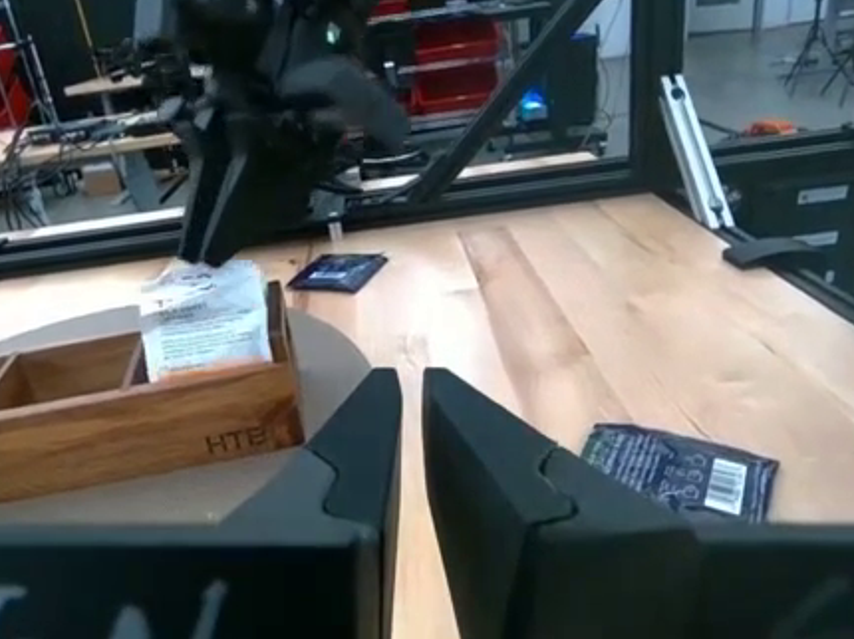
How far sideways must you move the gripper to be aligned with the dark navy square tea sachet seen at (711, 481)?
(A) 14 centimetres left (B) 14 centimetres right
B

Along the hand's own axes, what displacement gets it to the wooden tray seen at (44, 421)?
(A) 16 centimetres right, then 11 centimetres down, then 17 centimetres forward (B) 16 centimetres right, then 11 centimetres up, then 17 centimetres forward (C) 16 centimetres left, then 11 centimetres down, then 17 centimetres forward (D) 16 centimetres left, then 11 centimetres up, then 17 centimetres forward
C

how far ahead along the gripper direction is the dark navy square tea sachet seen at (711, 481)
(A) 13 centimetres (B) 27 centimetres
A

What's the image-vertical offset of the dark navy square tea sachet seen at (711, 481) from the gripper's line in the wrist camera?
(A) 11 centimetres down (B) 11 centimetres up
A

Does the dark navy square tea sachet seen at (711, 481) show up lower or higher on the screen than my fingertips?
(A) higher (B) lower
B

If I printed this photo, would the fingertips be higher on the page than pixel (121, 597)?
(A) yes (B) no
A

